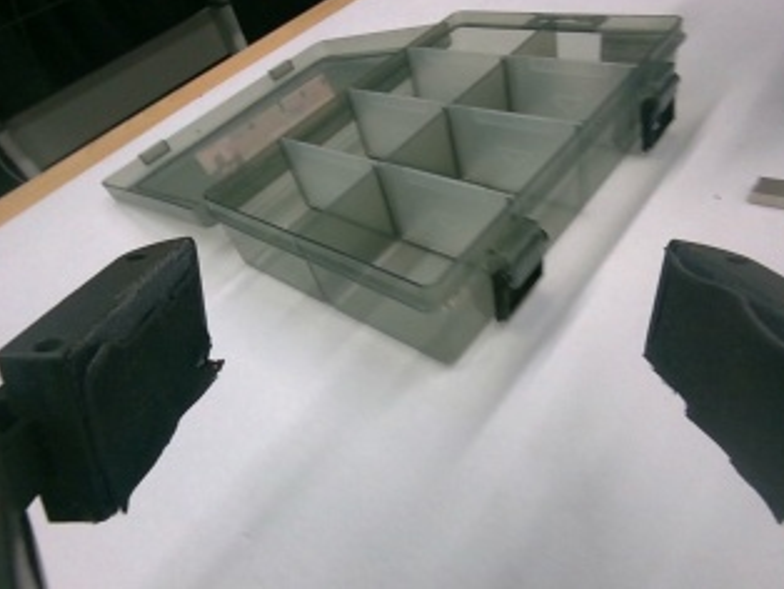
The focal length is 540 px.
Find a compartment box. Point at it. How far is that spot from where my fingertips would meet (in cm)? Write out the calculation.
Where the fingertips would meet: at (440, 299), depth ≈ 11.2 cm
Compartment box: at (398, 168), depth ≈ 21.2 cm
Ahead = object depth - fingertip depth = 21.2 - 11.2 = 10.0 cm
Right of the fingertips ≈ -0.7 cm
Down from the fingertips ≈ -5.0 cm
Distance = √(ahead² + right² + down²) = √(10.0² + (-0.7)² + (-5.0)²) = 11.2 cm
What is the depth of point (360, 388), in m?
0.20
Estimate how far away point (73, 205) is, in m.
0.35
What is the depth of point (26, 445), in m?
0.06
